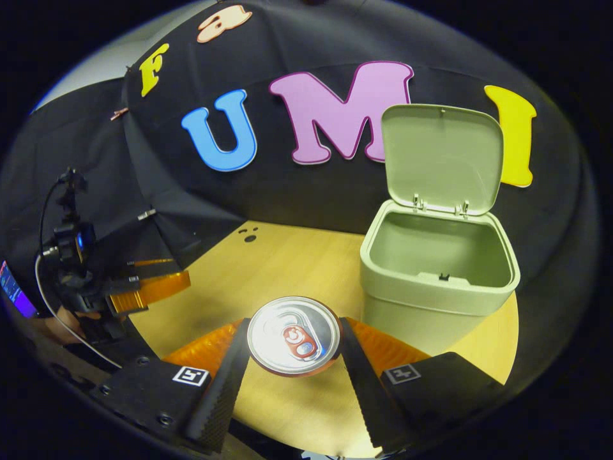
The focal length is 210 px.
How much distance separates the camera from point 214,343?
9.4cm

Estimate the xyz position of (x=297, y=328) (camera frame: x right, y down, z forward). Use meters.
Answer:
(-0.004, 0.061, 0.101)

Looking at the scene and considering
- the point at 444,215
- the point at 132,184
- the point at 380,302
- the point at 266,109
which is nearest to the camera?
the point at 380,302

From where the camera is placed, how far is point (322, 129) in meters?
0.460

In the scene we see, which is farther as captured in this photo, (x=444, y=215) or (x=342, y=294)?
(x=342, y=294)

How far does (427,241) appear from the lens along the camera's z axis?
1.174 feet

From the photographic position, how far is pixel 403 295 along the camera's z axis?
0.192 meters

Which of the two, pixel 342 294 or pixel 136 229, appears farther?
pixel 136 229

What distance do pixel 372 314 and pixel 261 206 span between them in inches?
25.93

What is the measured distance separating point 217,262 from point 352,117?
0.721m

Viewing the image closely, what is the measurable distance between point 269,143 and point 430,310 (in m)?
0.590

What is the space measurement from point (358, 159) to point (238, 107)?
38.3 centimetres

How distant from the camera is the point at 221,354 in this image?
0.271 ft

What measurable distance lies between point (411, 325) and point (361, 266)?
115mm

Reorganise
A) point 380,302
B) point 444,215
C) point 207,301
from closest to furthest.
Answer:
point 380,302 < point 444,215 < point 207,301

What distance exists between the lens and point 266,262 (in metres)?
0.697

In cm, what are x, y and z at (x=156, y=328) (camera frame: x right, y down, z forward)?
(-46.6, 34.8, 44.3)

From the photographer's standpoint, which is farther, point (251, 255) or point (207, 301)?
point (251, 255)

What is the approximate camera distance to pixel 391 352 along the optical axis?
82mm

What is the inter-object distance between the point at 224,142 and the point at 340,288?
2.045 ft

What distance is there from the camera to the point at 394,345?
0.297 feet

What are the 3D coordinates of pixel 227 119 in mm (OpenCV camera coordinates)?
(-234, -389, 514)

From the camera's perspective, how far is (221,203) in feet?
2.851
